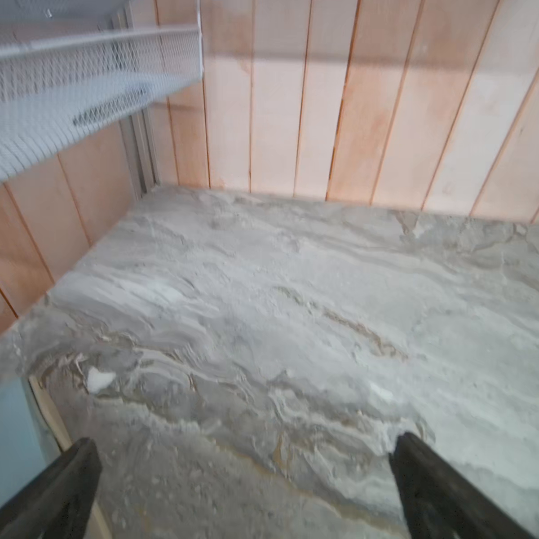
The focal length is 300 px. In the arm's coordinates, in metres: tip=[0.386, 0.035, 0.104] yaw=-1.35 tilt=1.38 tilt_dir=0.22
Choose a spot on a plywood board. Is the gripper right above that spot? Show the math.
Plywood board: at (454, 23)
Where the gripper would land: (248, 538)
Gap right in the picture ~ 0.216 m
Gap up in the picture ~ 0.354 m
Picture right, in the arm's axes = (cos(yaw), sin(yaw)) = (cos(-1.35), sin(-1.35)) = (0.219, -0.976)
Picture up, in the arm's axes = (-sin(yaw), cos(yaw)) = (0.976, 0.219)
Move = gap right * picture right + gap up * picture up = 0.216 * (0.219, -0.976) + 0.354 * (0.976, 0.219) = (0.393, -0.133) m
New position = tip + move = (0.386, 0.035) + (0.393, -0.133) = (0.779, -0.098) m
Distance to move = sqrt(0.393**2 + (-0.133)**2) = 0.415 m
Lined up (within 0.02 m)? 0.415 >= 0.02, so no
